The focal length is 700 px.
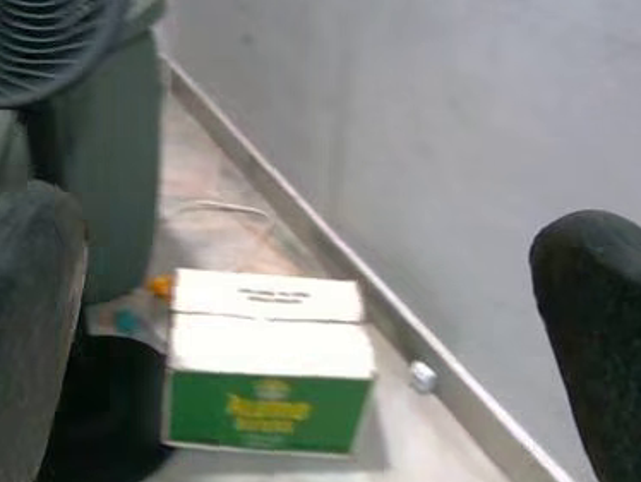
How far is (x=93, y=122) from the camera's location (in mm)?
931

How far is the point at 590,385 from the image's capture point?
89 mm

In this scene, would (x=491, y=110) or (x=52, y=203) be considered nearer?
(x=52, y=203)

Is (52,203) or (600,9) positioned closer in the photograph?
(52,203)

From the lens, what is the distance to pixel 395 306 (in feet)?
3.919

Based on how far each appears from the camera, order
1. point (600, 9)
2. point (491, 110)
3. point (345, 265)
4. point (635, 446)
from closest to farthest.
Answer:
1. point (635, 446)
2. point (600, 9)
3. point (491, 110)
4. point (345, 265)

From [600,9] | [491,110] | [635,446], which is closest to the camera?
[635,446]

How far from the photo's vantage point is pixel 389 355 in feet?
3.949

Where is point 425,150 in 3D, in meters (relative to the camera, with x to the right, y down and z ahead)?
(0.154, -0.133, 1.031)

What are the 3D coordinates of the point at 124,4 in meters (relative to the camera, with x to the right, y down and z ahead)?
(-0.172, -0.207, 0.593)

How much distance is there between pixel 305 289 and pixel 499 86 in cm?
40.4

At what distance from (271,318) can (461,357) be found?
30.4cm

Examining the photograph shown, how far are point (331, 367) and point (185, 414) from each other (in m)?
0.212

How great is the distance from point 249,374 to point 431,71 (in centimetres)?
48.3

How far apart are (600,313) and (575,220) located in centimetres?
1.5

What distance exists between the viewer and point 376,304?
1.246 m

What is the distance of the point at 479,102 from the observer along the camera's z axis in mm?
912

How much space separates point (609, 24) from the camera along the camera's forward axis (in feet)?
2.409

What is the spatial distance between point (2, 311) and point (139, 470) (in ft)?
3.206

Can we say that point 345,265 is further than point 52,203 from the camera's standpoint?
Yes

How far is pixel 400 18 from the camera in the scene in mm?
1001

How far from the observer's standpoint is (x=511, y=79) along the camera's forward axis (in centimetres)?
85.8

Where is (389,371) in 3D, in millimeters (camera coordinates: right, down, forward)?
(114, 216, 1175)
